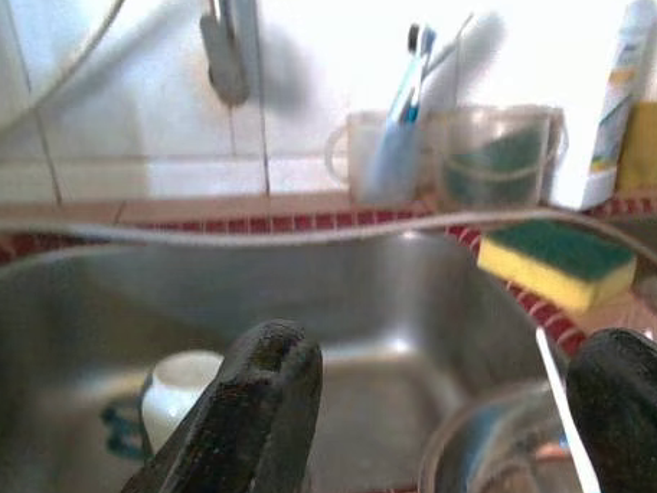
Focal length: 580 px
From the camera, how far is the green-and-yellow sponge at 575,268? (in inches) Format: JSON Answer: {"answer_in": 15.7}
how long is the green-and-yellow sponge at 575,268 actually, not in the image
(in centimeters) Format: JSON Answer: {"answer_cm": 11.0}
